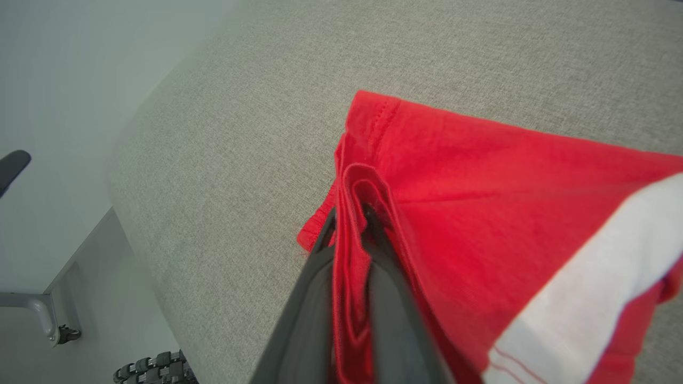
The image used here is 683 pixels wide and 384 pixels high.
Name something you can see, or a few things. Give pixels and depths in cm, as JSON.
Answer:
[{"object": "garment", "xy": [481, 171], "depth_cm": 16.0}]

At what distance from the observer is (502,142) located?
156mm

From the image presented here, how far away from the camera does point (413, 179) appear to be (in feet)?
0.53

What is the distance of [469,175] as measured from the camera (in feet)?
0.53
